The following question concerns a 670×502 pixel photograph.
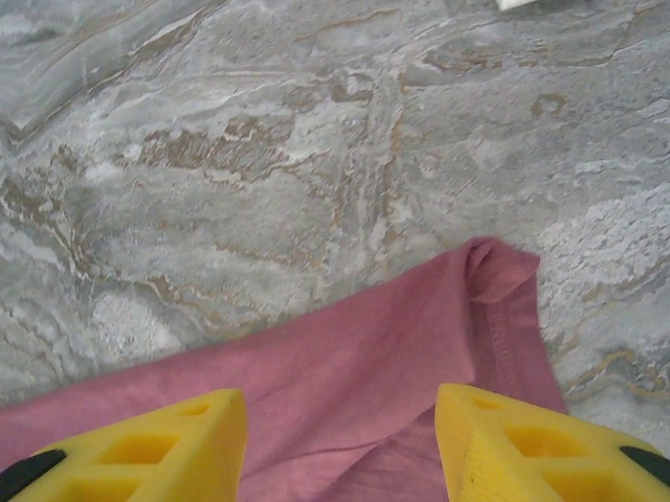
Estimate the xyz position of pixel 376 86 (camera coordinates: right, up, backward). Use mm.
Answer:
(22, 93, -230)

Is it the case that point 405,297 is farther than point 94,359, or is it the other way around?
point 94,359

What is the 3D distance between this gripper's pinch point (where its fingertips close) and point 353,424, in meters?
0.10

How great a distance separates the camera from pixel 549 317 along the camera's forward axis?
183 millimetres

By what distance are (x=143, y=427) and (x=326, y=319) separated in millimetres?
134

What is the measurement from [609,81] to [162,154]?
264 millimetres

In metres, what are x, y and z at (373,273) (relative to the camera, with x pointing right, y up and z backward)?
(0.019, -0.012, -0.215)

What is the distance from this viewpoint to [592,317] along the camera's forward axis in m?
0.18

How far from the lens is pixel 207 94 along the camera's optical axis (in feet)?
0.90

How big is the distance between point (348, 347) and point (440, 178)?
97 millimetres

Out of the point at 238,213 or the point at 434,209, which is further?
the point at 238,213

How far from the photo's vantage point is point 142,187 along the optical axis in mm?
283

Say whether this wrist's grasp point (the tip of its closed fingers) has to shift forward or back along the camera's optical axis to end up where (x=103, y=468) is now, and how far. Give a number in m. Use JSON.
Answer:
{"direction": "back", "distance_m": 0.033}

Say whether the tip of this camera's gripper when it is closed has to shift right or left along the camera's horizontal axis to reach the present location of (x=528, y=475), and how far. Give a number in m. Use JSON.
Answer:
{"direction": "right", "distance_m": 0.026}

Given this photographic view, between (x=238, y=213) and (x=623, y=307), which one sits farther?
(x=238, y=213)

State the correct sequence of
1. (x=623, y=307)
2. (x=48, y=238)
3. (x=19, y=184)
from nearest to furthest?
(x=623, y=307), (x=48, y=238), (x=19, y=184)

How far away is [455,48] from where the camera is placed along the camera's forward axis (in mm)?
216

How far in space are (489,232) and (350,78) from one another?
0.12 meters

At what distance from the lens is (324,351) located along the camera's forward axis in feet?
0.64

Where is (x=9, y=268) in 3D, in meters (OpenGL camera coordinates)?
(-0.261, -0.013, -0.324)

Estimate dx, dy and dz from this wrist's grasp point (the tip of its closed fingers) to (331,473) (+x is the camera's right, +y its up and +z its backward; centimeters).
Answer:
(-0.3, -6.7, -9.4)

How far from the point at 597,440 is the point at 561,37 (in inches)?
7.94

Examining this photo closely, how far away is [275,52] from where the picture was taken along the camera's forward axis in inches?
10.18

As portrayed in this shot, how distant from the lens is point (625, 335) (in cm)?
17.2

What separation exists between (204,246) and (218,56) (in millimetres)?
130

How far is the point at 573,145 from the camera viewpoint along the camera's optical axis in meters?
0.19

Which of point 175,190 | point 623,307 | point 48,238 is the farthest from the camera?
point 48,238
